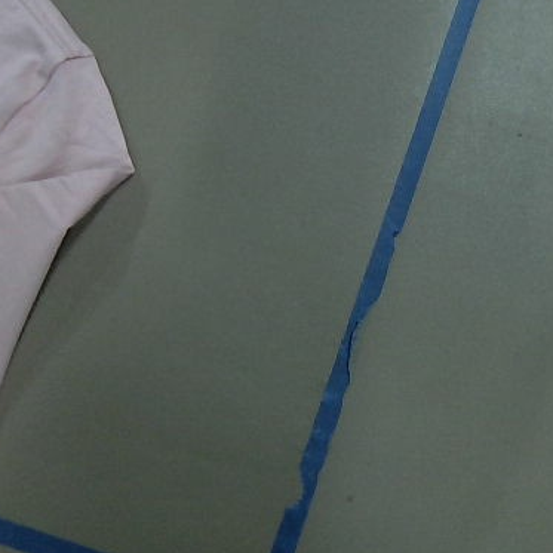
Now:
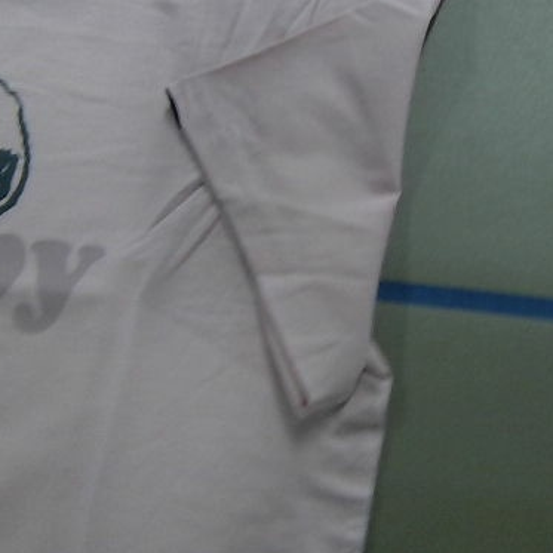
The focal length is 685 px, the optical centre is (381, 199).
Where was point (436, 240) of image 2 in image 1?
[16, 469]
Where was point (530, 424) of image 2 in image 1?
out of view
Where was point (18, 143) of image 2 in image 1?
out of view
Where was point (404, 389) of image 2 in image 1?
out of view
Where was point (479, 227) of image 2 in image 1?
[65, 464]
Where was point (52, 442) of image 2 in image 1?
out of view
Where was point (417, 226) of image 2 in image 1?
[1, 448]
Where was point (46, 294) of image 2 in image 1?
out of view
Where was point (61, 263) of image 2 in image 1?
out of view
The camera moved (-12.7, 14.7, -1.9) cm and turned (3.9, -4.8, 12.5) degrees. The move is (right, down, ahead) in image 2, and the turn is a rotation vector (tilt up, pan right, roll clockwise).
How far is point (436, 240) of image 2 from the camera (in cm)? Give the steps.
In image 1: (16, 469)
Lens distortion: small
Corrected for the turn = (16, 469) rotated by (-3.9, 4.8, -12.5) degrees = (146, 580)
Parallax in y = 580 - 240 = 340 px
Pixels from centre = 580 - 199 = 381 px
Depth = (focal length · move down - pixels from centre · move ahead) / parallax = (685 · 14.7 - 381 · (-1.9)) / 340 = (10069.5 - (-723.9)) / 340 = 10793.4 / 340 = 31.7 cm
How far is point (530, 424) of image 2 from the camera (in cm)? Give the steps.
In image 1: out of view, so can't triangulate
Estimated depth ≈ 29.1 cm
